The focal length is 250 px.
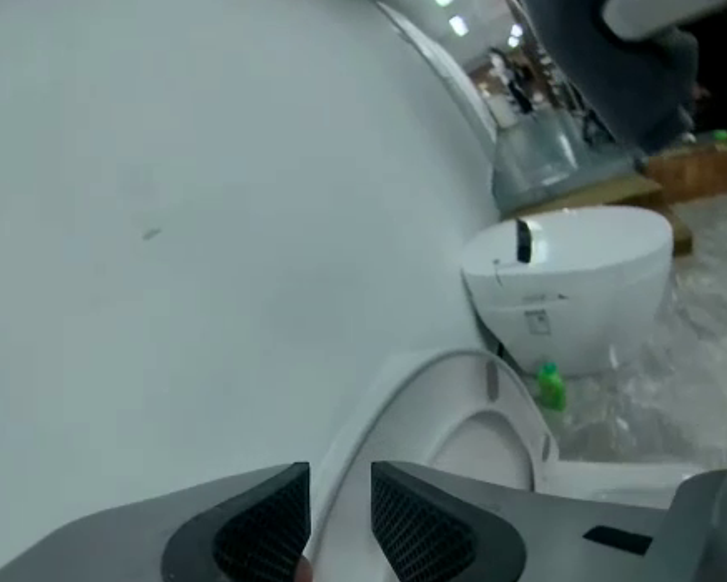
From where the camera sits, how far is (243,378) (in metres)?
0.276

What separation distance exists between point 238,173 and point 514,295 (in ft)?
2.402

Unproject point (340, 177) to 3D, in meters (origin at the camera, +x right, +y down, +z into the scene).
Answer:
(-0.046, -0.248, 0.536)

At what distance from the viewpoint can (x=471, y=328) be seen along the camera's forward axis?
2.699 feet

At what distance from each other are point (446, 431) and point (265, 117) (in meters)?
0.581

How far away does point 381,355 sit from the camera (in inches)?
18.61

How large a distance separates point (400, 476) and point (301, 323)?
0.995ft

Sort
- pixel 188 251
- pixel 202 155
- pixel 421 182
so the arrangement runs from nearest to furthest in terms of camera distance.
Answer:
pixel 188 251 → pixel 202 155 → pixel 421 182

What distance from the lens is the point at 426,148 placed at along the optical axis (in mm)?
997

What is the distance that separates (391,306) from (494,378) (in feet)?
1.037

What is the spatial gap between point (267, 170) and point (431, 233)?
1.713 feet

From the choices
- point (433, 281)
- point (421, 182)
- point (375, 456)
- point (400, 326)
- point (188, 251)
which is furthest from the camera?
point (421, 182)

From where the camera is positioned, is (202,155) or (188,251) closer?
(188,251)

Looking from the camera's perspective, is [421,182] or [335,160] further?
[421,182]

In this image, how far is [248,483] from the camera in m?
0.069

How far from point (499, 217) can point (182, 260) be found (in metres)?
1.672

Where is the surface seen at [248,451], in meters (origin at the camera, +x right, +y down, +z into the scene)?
(-0.139, 0.194, 0.247)

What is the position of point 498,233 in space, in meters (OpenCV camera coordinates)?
(0.465, -0.209, 0.844)

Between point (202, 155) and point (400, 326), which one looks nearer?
point (202, 155)

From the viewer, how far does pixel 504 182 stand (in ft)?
5.503

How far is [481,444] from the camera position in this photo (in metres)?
0.197

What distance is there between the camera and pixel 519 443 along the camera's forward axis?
0.802ft

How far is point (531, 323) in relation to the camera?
69.7 cm
